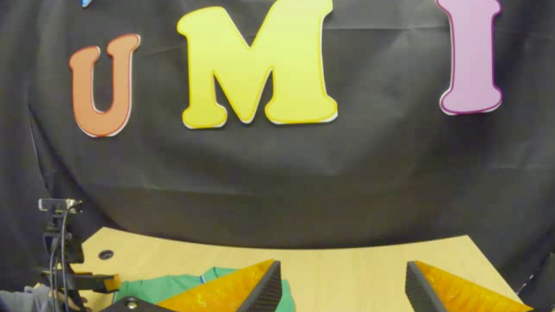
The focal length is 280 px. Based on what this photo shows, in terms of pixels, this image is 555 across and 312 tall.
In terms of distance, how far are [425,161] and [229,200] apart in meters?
0.46

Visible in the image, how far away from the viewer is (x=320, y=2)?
498mm

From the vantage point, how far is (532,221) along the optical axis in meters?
0.48

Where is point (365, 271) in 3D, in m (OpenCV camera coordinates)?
(0.179, 0.295, 0.542)

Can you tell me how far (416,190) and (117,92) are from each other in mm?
810

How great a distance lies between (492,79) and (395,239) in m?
0.50

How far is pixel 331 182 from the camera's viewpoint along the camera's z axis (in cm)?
59.0

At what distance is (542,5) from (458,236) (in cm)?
73.5

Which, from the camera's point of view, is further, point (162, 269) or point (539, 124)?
point (162, 269)

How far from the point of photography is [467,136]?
49.2 cm

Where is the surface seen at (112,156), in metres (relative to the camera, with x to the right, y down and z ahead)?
(-0.482, 0.010, 0.694)

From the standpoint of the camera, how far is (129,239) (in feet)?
2.45

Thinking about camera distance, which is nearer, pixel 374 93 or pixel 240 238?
pixel 374 93

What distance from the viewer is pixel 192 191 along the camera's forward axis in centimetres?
67.1

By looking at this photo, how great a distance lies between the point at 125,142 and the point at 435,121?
76.9 cm

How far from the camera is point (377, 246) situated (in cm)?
63.4

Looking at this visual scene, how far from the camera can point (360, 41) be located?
49.9 centimetres

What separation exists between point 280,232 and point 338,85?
1.358ft

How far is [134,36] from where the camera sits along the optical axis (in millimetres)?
599

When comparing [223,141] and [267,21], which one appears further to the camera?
[223,141]

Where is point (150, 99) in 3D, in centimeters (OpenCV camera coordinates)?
(-32.8, -15.0, 63.2)
